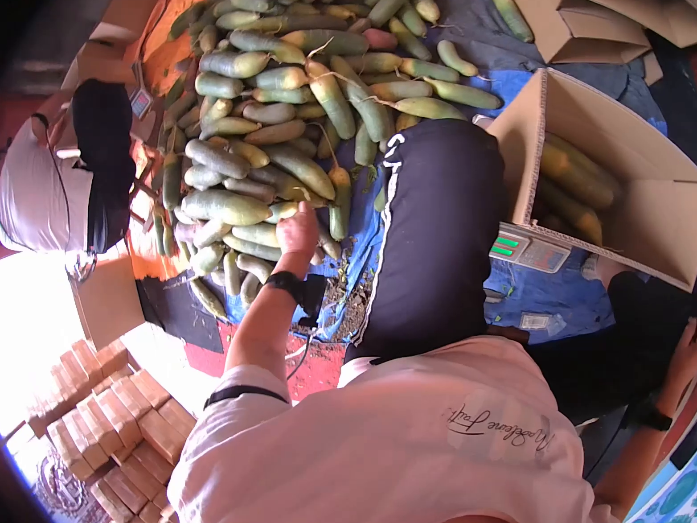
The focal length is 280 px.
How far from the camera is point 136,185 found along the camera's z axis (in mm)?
788

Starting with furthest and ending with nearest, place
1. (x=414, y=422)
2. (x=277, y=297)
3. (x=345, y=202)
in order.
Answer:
(x=345, y=202), (x=277, y=297), (x=414, y=422)

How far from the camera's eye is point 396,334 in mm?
323

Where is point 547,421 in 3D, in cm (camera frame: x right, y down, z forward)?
(18.4, 15.7, 17.7)

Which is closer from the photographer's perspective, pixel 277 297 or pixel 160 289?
pixel 277 297

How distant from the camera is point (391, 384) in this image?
8.93 inches

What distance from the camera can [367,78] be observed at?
1.862ft

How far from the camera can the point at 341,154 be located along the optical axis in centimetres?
66.8

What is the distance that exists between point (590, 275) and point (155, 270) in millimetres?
1557

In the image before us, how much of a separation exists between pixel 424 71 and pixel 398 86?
103 mm

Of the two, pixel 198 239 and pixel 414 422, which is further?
pixel 198 239

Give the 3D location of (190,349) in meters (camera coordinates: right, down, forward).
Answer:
(-0.715, 0.385, 1.034)

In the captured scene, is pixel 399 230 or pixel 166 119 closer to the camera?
pixel 399 230

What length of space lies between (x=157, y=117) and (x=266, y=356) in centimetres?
107.5

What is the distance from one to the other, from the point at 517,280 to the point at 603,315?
39.6 cm

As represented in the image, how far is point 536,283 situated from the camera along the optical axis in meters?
0.626

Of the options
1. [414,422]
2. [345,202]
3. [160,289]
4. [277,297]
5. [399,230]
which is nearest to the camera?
[414,422]

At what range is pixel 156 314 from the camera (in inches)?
40.72

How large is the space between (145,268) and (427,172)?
1.230 metres

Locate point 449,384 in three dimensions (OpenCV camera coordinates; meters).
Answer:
(0.091, 0.114, 0.223)

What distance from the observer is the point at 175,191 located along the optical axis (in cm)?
67.7

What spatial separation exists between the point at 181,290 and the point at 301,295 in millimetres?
764

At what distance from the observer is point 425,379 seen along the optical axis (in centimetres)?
22.7
